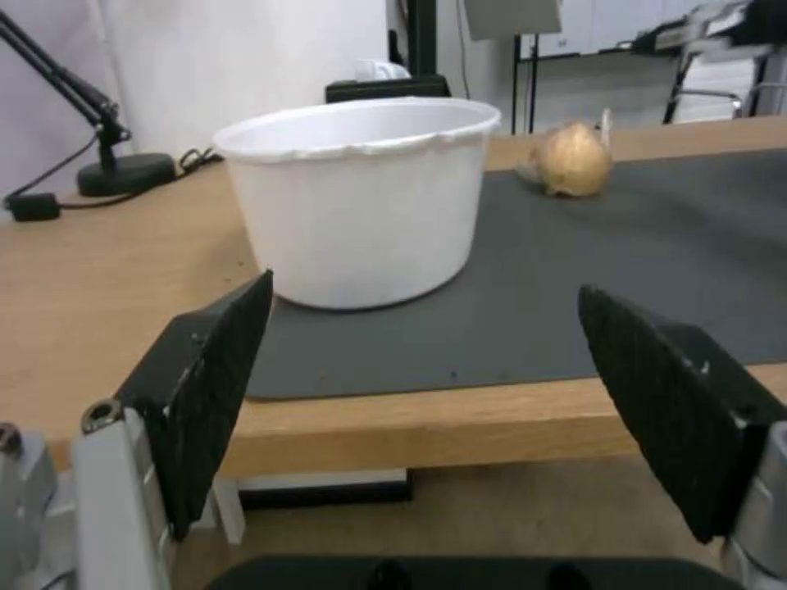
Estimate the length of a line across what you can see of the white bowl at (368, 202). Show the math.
Real span ≈ 17.5 cm
Endpoints: (244, 219), (479, 188)
Span in the image = √((479 - 244)² + (219 - 188)²) = 237 px
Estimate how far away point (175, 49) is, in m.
0.762
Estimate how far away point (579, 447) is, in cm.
21.1
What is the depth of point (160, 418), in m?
0.073
